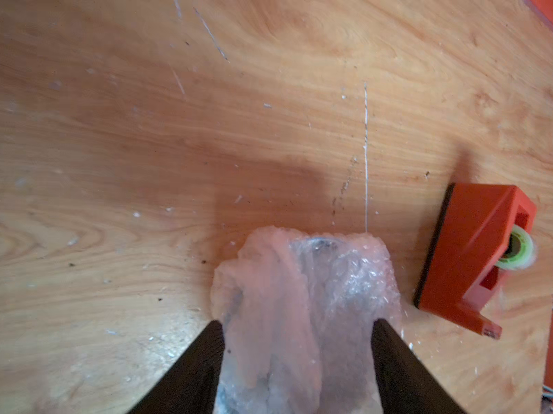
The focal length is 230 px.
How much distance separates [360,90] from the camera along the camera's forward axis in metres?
0.21

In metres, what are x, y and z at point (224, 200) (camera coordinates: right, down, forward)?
(-0.037, -0.005, 0.173)

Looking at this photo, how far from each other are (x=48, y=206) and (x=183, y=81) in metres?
0.10

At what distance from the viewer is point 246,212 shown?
0.18 metres

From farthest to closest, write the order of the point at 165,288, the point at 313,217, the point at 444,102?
the point at 444,102
the point at 313,217
the point at 165,288

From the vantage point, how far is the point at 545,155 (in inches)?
15.02

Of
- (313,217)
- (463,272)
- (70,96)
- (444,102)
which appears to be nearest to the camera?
(70,96)

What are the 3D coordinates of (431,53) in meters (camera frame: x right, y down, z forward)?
(0.174, -0.162, 0.244)

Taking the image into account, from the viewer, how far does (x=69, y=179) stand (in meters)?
0.14

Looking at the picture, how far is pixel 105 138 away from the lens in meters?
0.14

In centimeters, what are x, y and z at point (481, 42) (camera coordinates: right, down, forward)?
(26.8, -20.2, 27.8)

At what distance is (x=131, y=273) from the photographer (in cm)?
15.5

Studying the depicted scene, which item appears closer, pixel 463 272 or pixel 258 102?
pixel 258 102

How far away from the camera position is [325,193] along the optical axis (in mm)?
207

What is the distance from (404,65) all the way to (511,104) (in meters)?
0.24

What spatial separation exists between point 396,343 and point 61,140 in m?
0.18

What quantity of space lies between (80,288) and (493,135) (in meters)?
0.48

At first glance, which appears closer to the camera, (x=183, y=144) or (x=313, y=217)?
(x=183, y=144)

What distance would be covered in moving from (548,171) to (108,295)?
0.67 meters

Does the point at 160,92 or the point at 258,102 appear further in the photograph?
the point at 258,102

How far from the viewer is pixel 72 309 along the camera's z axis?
146mm

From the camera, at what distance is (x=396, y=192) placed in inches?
9.54

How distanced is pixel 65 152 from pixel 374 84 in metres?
0.24
